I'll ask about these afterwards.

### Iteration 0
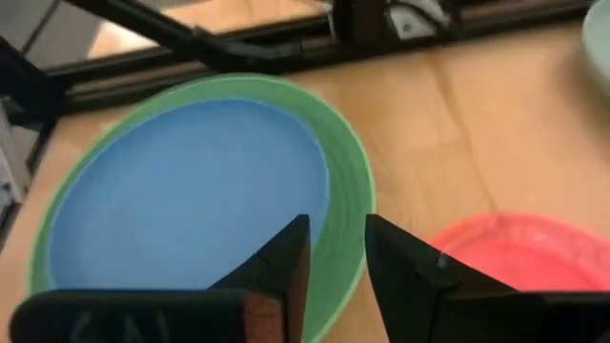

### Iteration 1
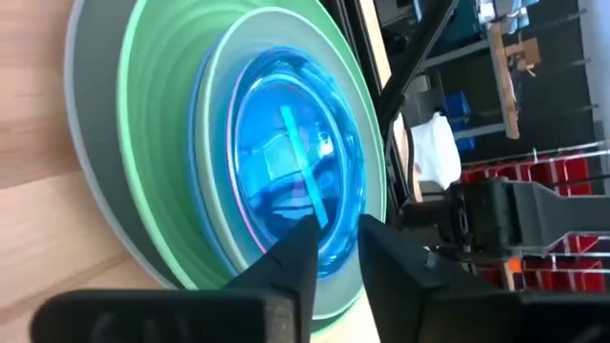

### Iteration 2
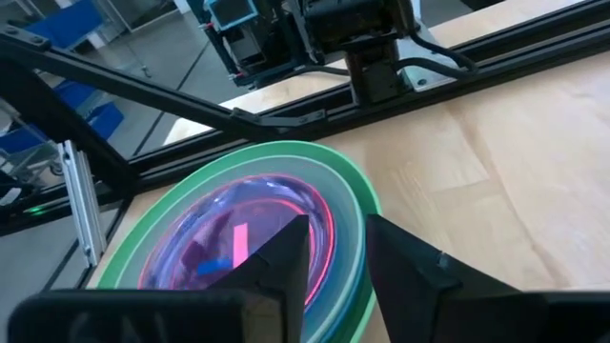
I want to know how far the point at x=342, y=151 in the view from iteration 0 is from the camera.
around 22.1 centimetres
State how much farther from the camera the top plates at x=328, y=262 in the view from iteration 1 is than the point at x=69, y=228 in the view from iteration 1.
around 7.9 centimetres
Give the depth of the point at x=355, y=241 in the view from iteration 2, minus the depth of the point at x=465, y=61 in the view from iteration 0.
-11.1 centimetres
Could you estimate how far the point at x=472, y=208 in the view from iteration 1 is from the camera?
around 33.2 centimetres
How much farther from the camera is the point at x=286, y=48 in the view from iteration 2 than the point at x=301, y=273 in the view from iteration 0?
245.1 centimetres
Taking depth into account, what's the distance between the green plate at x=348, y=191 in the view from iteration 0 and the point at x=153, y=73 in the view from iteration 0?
around 27.2 centimetres
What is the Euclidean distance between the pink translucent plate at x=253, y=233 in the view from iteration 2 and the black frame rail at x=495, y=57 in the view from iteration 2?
around 29.9 centimetres
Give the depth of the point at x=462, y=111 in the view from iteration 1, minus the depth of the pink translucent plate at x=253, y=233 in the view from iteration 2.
261.7 centimetres
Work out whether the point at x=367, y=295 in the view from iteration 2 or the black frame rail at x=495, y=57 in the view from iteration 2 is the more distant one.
the black frame rail at x=495, y=57 in the view from iteration 2
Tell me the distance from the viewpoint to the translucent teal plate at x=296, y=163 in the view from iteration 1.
around 21.5 centimetres
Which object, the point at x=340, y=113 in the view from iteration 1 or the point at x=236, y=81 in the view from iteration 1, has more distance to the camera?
the point at x=340, y=113 in the view from iteration 1
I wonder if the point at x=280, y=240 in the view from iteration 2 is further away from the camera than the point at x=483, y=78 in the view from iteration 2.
no
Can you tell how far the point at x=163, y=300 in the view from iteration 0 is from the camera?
around 3.5 centimetres
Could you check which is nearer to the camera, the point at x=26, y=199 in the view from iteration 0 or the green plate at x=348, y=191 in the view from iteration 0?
the green plate at x=348, y=191 in the view from iteration 0
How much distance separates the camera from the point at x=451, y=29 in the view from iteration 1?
around 214.6 centimetres
